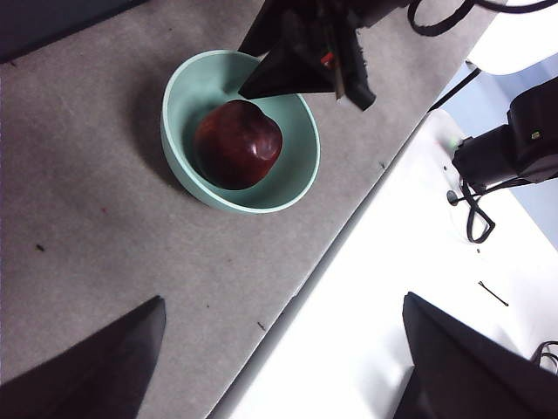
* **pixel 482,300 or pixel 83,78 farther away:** pixel 482,300
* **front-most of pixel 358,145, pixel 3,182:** pixel 3,182
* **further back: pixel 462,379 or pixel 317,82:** pixel 317,82
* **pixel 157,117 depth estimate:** 300 millimetres
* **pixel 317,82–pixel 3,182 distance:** 206 millimetres
